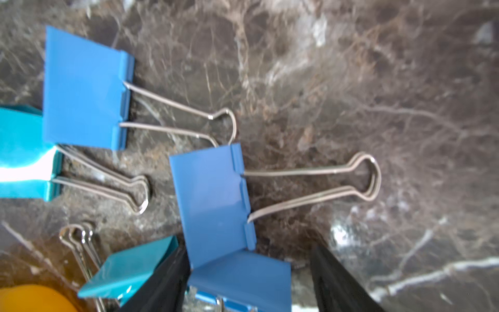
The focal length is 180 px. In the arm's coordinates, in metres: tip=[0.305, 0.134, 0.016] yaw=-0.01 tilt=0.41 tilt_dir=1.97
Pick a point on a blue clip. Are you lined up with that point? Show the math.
Blue clip: at (240, 278)
Going straight down, the gripper lands at: (248, 256)
Error right in the picture ≈ -0.002 m
Error up in the picture ≈ -0.003 m
Picture right, in the arm's axes = (cos(yaw), sin(yaw)) = (cos(-0.01), sin(-0.01)) = (1.000, -0.010)
Picture up, in the arm's axes = (-sin(yaw), cos(yaw)) = (0.010, 1.000)
Move = error right * picture right + error up * picture up = -0.002 * (1.000, -0.010) + (-0.003) * (0.010, 1.000) = (-0.002, -0.003) m
Goal = tip + move = (0.305, 0.134) + (-0.002, -0.003) = (0.303, 0.131) m
Distance to move = sqrt((-0.002)^2 + (-0.003)^2) = 0.004 m
Lined up (within 0.02 m)? 0.004 < 0.02, so yes
